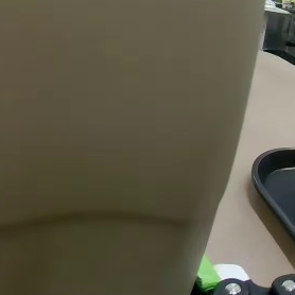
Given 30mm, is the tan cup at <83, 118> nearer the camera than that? no
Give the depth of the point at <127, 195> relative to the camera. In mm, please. 69
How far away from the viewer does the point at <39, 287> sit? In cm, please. 7.8
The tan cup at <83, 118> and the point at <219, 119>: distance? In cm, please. 2.4
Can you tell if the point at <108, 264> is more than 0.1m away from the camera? no
